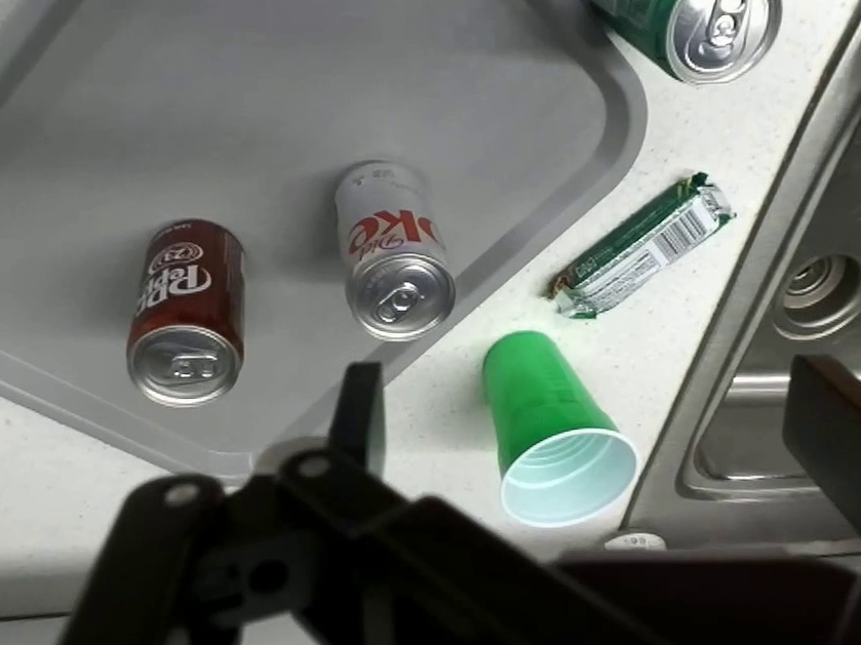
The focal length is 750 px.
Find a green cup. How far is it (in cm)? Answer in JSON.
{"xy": [568, 459], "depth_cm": 52.8}
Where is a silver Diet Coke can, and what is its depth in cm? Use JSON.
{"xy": [390, 242], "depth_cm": 37.3}
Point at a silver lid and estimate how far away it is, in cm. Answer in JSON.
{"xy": [722, 27], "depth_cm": 32.8}
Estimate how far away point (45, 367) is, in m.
0.486
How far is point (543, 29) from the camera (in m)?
0.418
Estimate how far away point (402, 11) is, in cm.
39.8
